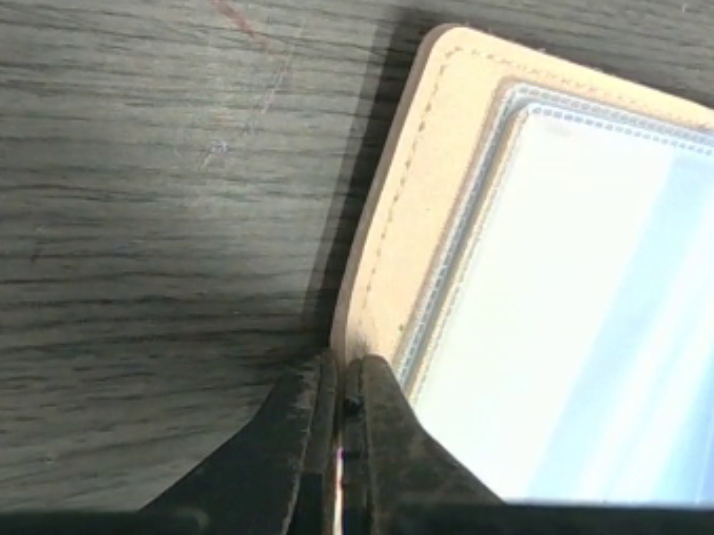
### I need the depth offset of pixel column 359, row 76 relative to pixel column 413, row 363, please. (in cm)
-2.3 centimeters

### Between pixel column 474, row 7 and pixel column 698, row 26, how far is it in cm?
5.3 centimeters

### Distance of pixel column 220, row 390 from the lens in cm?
14.2 centimeters

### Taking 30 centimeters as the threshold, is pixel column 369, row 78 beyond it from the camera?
No

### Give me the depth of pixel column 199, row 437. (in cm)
14.4 centimeters

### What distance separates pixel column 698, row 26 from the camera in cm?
16.9 centimeters

